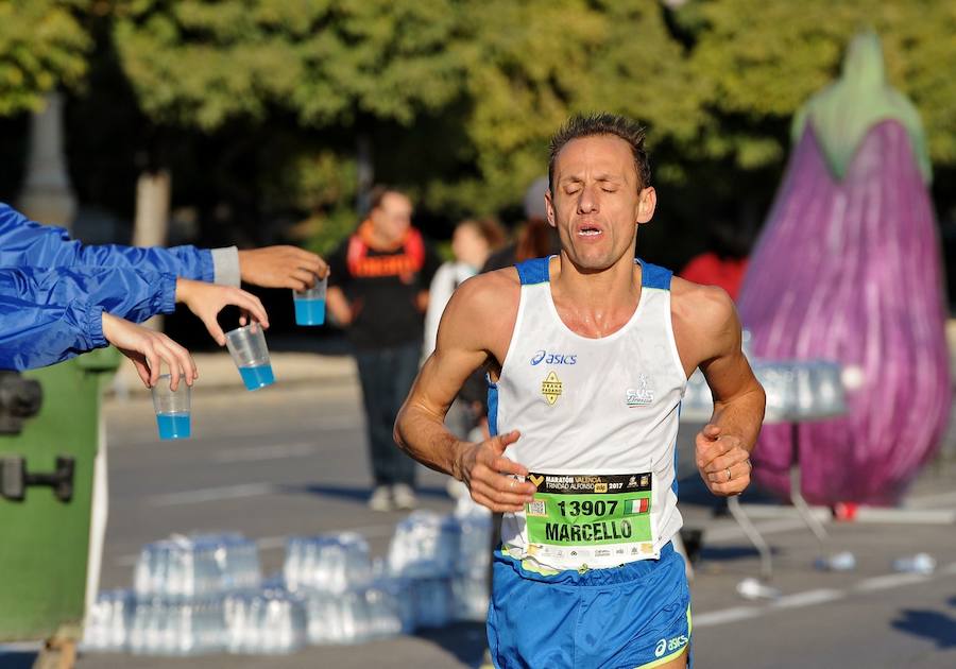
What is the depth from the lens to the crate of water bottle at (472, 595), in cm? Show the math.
Opposite edges: (469, 575), (469, 621)
Real size across the view ≈ 21.2 cm
Apparent size = 621 - 575 = 46 px
Focal length ≈ 3930 px
Distance from the camera = focal length × real size / apparent size = 3930 × 21.2 / 46 = 1811.2 cm
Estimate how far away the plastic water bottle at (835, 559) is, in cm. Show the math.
Opposite edges: (815, 564), (856, 559)
Real size across the view ≈ 21.7 cm
Apparent size = √((856 - 815)² + (564 - 559)²) = 41 px
Distance from the camera = focal length × real size / apparent size = 3930 × 21.7 / 41 = 2080.0 cm
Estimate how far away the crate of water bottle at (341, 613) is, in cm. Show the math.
Opposite edges: (306, 617), (368, 617)
Real size across the view ≈ 27.0 cm
Apparent size = 368 - 306 = 62 px
Distance from the camera = focal length × real size / apparent size = 3930 × 27.0 / 62 = 1711.5 cm
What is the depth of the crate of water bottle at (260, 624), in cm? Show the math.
Opposite edges: (225, 620), (305, 620)
Real size across the view ≈ 34.1 cm
Apparent size = 305 - 225 = 80 px
Distance from the camera = focal length × real size / apparent size = 3930 × 34.1 / 80 = 1675.2 cm
